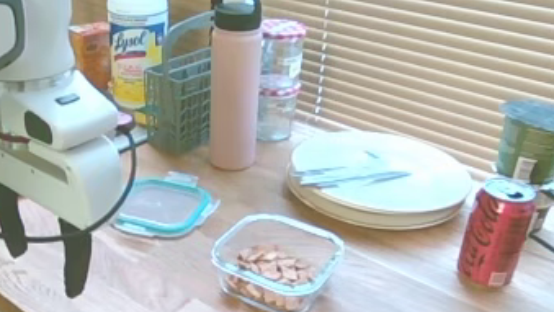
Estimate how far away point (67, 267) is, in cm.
60.1
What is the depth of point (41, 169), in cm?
55.5
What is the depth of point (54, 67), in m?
0.515
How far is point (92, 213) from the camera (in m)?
0.527
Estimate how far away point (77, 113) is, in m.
0.509
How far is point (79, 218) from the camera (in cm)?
54.4
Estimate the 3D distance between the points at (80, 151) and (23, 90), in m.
0.066
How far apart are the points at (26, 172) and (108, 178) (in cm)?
9.1
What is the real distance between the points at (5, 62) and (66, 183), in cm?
12.0
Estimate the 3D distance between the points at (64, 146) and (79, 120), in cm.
2.4
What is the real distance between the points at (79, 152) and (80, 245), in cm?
11.6
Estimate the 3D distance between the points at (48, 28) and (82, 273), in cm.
23.9
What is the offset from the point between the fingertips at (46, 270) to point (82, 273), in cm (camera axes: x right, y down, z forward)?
4.2, -0.1, -3.4
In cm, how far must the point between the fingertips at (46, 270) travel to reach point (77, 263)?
6.5
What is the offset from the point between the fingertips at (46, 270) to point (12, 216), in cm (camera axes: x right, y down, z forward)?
-3.3, -5.5, -0.8
